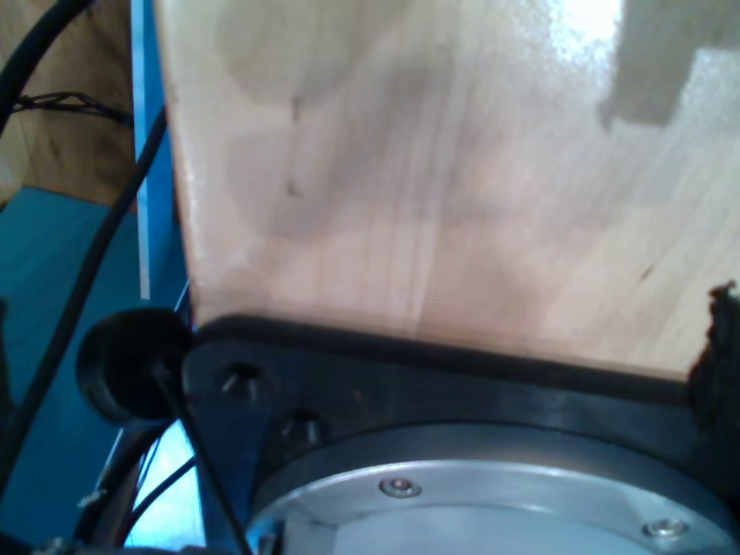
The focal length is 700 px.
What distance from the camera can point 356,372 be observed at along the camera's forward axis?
13.3cm

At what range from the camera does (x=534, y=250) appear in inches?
4.47

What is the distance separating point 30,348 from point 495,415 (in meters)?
1.143

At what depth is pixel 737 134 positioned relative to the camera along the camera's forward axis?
96 mm

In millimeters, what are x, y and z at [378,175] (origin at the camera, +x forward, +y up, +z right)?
(107, 16, 2)

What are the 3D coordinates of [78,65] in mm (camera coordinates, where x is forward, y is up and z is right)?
(1065, 325, -434)

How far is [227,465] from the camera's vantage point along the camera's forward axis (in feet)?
0.528

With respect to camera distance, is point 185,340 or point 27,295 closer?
point 185,340

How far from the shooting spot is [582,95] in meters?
0.094

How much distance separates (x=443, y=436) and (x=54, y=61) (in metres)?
1.113

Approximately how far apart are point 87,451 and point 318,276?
3.449 ft

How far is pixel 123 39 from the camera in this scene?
1022mm

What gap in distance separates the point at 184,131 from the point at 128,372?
0.201 ft

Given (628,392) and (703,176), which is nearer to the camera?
(703,176)

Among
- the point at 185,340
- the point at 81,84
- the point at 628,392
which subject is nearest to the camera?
the point at 628,392

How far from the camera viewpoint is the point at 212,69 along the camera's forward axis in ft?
0.319

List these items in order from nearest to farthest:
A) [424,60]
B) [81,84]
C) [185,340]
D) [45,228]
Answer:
[424,60], [185,340], [81,84], [45,228]

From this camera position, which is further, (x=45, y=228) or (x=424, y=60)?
(x=45, y=228)

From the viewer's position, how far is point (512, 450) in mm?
131

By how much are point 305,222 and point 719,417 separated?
0.268 ft

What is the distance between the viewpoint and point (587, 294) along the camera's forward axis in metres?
0.119

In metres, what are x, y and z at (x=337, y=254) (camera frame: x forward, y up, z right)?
(0.119, 0.005, -0.005)

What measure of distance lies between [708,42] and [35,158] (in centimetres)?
130.1
